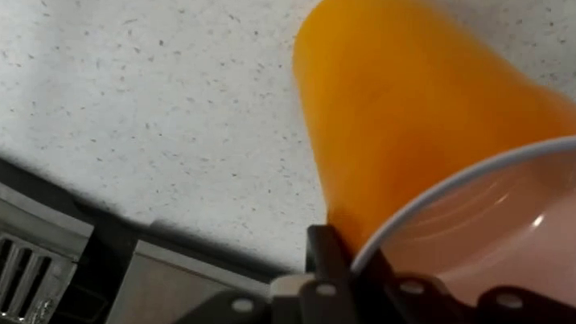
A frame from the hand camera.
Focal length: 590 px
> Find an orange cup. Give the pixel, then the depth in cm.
(410,78), 16 centimeters
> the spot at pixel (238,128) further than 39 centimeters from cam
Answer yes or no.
no
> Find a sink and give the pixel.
sink not found
